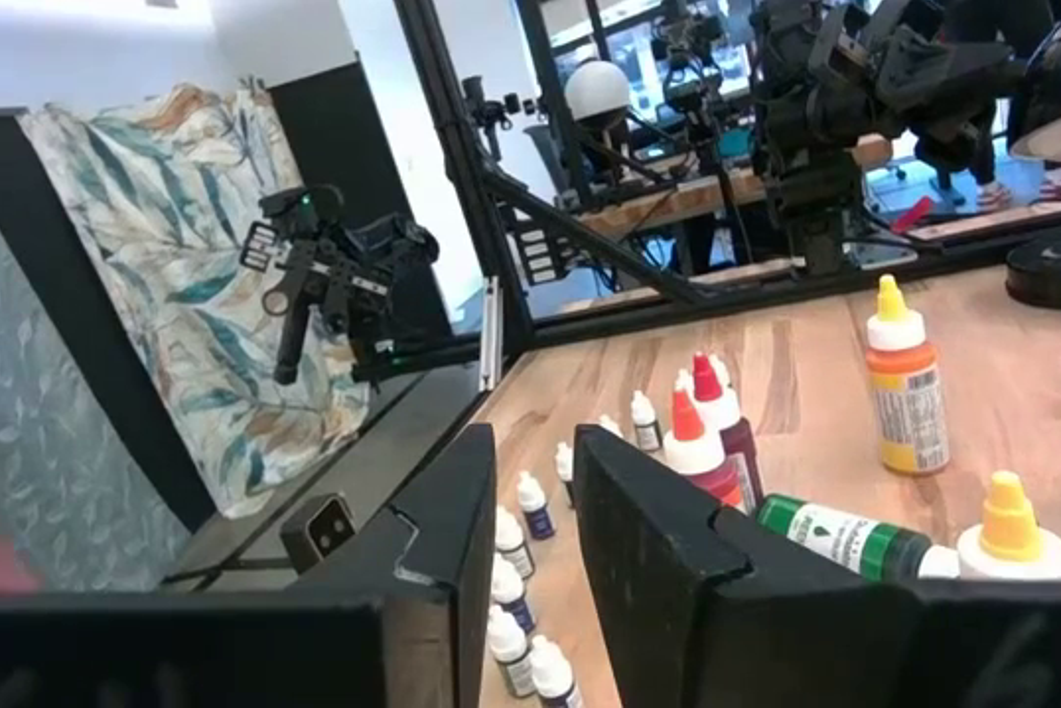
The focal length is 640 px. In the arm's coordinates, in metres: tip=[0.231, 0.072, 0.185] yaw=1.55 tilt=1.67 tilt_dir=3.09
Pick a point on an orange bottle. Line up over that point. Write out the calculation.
Orange bottle: pixel (902, 355)
Spot straight below the gripper: below the picture
Offset right in the picture ≈ 0.190 m
Offset up in the picture ≈ 0.243 m
Picture right, in the arm's axes = (cos(yaw), sin(yaw)) = (cos(1.55), sin(1.55)) = (0.021, 1.000)
Picture up, in the arm's axes = (-sin(yaw), cos(yaw)) = (-1.000, 0.021)
Move = offset right * picture right + offset up * picture up = 0.190 * (0.021, 1.000) + 0.243 * (-1.000, 0.021) = (-0.239, 0.195) m
Goal = tip + move = (0.231, 0.072) + (-0.239, 0.195) = (-0.008, 0.267) m
Distance to move = sqrt((-0.239)^2 + 0.195^2) = 0.308 m
Already lined up (within 0.02 m)? 0.308 >= 0.02, so no
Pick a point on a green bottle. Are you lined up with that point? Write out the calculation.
Green bottle: pixel (884, 551)
Spot straight below the gripper: below the picture
Offset right in the picture ≈ 0.118 m
Offset up in the picture ≈ 0.155 m
Picture right, in the arm's axes = (cos(yaw), sin(yaw)) = (cos(1.55), sin(1.55)) = (0.021, 1.000)
Picture up, in the arm's axes = (-sin(yaw), cos(yaw)) = (-1.000, 0.021)
Move = offset right * picture right + offset up * picture up = 0.118 * (0.021, 1.000) + 0.155 * (-1.000, 0.021) = (-0.153, 0.121) m
Goal = tip + move = (0.231, 0.072) + (-0.153, 0.121) = (0.078, 0.193) m
Distance to move = sqrt((-0.153)^2 + 0.121^2) = 0.195 m
Lined up (within 0.02 m)? 0.195 >= 0.02, so no
